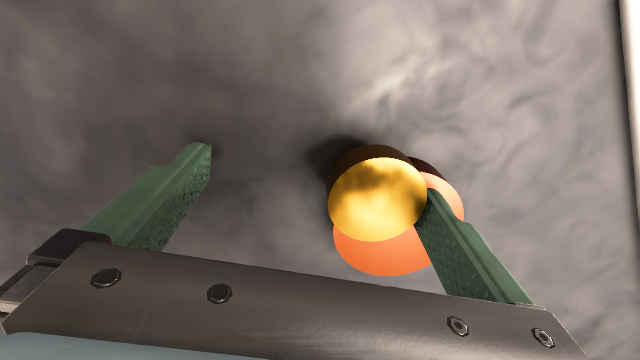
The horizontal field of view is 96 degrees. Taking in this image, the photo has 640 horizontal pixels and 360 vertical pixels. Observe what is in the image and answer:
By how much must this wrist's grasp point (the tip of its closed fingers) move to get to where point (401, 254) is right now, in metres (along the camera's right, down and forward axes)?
(0.052, 0.044, 0.025)

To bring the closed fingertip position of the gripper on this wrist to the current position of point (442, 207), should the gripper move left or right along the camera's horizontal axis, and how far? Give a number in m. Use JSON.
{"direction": "right", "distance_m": 0.060}

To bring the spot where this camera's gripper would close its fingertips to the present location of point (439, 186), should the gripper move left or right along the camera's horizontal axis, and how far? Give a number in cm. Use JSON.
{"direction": "right", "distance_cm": 6.6}

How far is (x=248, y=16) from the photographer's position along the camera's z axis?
0.428ft

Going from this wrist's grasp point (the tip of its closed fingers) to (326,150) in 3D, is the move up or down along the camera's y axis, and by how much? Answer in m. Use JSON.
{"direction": "up", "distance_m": 0.018}

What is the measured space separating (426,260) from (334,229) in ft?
0.211

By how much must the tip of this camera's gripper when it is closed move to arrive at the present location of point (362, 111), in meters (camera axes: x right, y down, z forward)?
(0.024, -0.038, 0.001)

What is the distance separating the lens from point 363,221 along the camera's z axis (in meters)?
0.144

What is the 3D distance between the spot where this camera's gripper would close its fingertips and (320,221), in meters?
0.043

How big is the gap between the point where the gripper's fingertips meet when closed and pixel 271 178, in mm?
33

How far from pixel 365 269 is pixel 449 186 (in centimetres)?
7.2

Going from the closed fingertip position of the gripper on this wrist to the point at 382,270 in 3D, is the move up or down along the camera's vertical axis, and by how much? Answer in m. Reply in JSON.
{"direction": "down", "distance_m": 0.056}

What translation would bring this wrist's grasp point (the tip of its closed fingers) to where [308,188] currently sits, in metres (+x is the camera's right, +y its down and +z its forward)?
(-0.006, 0.004, 0.022)

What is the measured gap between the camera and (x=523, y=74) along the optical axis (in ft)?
0.487

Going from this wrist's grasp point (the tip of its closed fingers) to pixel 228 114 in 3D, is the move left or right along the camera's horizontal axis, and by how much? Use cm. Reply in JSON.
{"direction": "left", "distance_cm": 4.7}

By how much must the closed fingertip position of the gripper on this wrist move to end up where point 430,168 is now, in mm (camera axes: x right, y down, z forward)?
(63, -8, 8)

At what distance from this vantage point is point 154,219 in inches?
3.62

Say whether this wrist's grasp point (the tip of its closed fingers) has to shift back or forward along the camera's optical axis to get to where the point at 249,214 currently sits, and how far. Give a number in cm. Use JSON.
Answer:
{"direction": "forward", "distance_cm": 2.9}

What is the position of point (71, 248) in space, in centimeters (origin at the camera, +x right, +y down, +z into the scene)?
(-5.9, 1.6, 6.8)

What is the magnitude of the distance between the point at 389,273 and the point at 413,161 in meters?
0.075
